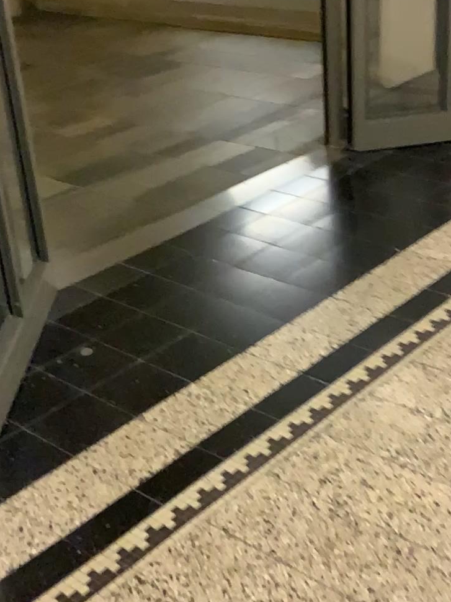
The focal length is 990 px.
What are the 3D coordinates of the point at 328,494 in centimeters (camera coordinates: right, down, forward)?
(22, 42, 216)

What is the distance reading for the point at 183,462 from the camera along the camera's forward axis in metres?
2.31

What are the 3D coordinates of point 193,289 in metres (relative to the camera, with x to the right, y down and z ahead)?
(-0.10, -0.04, 3.09)

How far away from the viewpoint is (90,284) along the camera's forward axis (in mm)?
3178

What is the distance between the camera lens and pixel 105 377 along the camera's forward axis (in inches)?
105

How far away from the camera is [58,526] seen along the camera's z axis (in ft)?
6.99

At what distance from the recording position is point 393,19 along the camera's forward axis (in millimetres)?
4786

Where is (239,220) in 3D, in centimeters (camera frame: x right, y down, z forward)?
(5, -29, 358)

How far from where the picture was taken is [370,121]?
4300 millimetres

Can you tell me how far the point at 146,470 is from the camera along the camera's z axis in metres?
2.29

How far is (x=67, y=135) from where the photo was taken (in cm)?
466

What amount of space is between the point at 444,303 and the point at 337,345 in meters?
0.39

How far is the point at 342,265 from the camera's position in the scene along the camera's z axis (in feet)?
10.4
